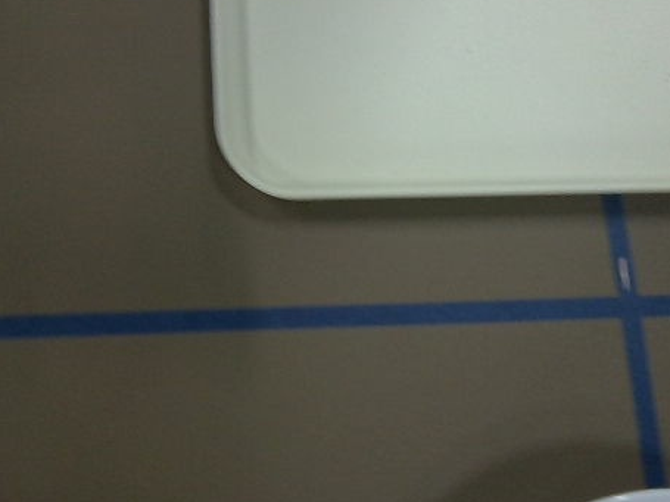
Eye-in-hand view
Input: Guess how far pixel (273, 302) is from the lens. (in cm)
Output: 33.7 cm
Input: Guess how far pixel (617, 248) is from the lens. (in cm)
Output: 34.2 cm
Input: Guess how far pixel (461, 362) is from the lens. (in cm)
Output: 33.0 cm
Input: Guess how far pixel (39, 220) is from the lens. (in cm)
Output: 34.4 cm
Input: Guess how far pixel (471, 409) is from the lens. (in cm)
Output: 32.6 cm
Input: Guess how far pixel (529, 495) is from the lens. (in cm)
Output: 31.8 cm
